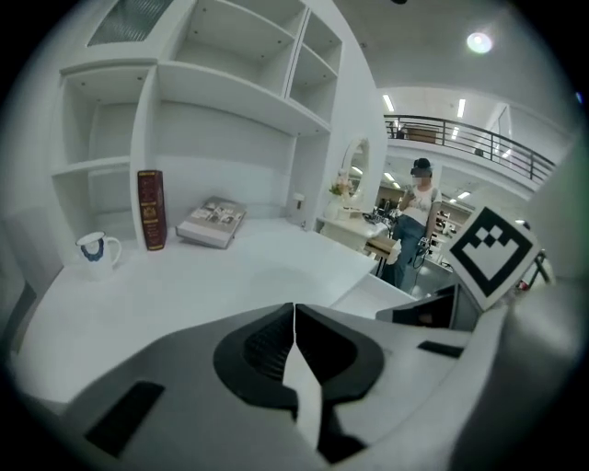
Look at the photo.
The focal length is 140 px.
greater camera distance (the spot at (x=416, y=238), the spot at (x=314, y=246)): The spot at (x=416, y=238)
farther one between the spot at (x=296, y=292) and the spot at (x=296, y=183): The spot at (x=296, y=183)
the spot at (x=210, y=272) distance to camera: 30.4cm
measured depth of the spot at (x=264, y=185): 74.4cm
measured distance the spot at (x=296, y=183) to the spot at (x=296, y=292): 66.2cm
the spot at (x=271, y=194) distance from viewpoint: 79.6cm
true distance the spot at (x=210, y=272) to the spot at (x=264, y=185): 57.9cm
